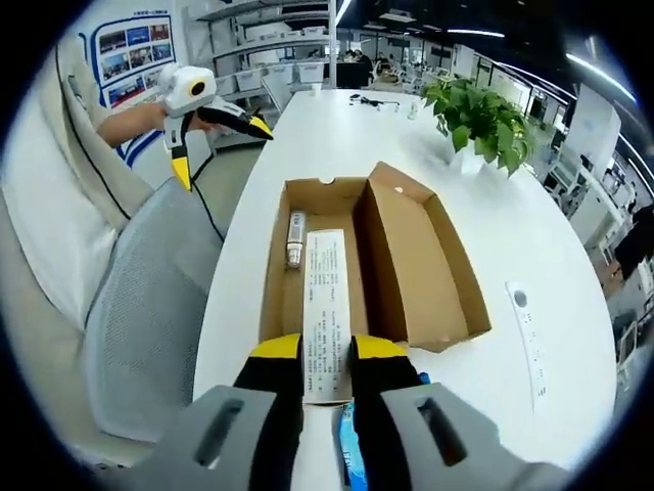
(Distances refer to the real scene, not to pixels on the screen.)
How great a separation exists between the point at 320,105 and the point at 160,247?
3.515ft

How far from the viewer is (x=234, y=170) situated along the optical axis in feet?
6.674

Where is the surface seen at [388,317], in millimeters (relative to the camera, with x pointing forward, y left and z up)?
(257, -78, -98)

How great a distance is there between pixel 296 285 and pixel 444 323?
22.9 centimetres

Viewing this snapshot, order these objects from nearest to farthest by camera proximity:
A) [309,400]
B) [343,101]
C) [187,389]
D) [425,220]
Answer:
1. [309,400]
2. [187,389]
3. [425,220]
4. [343,101]

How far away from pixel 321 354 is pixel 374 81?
6.676 meters

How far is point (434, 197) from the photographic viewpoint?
405 millimetres

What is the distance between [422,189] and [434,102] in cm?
33.7

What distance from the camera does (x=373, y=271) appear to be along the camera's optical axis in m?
0.334

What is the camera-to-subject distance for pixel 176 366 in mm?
238

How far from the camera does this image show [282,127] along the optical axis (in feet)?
2.599

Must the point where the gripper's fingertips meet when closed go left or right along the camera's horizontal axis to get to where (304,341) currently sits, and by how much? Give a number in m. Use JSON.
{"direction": "left", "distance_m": 0.025}

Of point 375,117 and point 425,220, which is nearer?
point 425,220

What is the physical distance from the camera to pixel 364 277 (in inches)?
13.60

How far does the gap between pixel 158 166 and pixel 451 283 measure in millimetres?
2053

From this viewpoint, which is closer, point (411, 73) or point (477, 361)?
point (477, 361)

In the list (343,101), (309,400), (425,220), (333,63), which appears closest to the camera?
(309,400)

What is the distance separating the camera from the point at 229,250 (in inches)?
15.30

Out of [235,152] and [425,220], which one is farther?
[235,152]

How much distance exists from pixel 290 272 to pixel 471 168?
62.3 centimetres

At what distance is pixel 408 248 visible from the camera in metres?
0.297

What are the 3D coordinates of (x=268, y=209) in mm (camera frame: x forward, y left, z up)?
(459, 132, 72)

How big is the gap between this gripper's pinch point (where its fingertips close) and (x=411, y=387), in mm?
71

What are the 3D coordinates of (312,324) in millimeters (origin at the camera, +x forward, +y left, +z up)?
(118, 9, -48)

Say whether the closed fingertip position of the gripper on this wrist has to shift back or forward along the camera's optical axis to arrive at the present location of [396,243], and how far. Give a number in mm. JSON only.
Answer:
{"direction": "forward", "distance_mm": 161}

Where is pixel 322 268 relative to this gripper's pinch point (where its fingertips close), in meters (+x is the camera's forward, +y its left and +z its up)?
(0.014, 0.015, 0.038)

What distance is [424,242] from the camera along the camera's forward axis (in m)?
0.340
